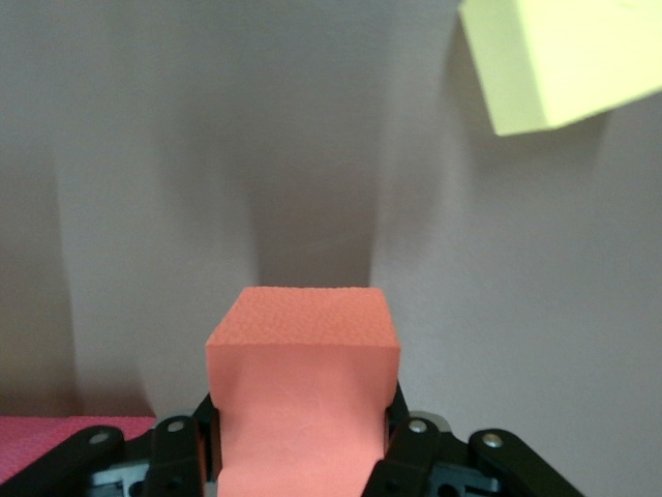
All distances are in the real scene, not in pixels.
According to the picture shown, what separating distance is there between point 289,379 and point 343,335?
2.1 centimetres

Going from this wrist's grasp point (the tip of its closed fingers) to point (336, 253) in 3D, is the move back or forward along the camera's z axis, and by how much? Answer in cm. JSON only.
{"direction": "forward", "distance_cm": 5.4}

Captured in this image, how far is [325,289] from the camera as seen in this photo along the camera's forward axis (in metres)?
0.171

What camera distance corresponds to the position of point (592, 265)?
210 mm

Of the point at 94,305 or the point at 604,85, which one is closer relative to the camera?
the point at 604,85

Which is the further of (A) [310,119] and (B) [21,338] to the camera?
(B) [21,338]

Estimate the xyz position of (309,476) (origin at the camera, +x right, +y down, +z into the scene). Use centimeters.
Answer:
(-0.8, 7.2, 12.9)

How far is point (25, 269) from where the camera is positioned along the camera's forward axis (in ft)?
0.765

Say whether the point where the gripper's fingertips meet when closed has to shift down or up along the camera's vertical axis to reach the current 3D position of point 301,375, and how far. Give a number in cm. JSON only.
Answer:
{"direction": "up", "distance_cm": 2.5}

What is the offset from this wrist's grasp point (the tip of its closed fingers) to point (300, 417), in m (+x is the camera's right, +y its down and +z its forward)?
(0.000, -0.011, -0.040)

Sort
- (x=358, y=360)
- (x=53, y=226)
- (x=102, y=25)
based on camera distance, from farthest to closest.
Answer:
(x=53, y=226)
(x=102, y=25)
(x=358, y=360)

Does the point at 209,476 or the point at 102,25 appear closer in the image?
the point at 209,476

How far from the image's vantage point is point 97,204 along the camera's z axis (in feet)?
0.726

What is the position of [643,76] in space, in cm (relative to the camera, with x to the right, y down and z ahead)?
(10.4, -5.9, 13.4)

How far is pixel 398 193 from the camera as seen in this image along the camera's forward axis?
0.208 metres

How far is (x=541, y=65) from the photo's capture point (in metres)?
0.136

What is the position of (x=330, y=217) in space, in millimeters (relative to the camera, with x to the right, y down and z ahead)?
(-2, -19, 214)

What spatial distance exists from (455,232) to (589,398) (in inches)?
4.95

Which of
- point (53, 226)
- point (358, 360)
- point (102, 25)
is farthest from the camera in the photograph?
point (53, 226)

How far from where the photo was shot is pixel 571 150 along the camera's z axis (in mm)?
198

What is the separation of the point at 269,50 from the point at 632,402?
27.5cm

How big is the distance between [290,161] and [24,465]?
8.45 inches

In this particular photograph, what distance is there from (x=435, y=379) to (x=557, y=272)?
89 millimetres

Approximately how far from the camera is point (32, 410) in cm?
25.5

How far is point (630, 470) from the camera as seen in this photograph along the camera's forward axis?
23.6cm

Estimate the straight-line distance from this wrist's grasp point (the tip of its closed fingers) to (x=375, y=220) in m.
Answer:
0.099

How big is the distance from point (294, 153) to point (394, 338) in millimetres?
119
